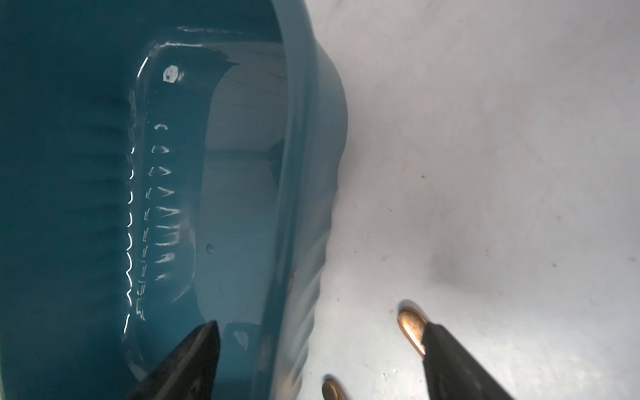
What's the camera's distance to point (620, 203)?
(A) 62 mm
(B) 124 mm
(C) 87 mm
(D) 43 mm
C
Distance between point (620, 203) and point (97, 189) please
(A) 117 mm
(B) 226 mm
B
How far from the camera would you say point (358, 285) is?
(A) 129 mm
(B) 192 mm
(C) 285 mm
A
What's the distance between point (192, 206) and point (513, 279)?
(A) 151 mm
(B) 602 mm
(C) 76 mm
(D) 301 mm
A
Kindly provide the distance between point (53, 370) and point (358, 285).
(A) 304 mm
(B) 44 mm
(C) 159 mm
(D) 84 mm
C
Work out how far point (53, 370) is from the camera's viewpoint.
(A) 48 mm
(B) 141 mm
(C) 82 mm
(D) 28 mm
B
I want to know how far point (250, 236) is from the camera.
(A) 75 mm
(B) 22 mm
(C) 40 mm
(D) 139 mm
D
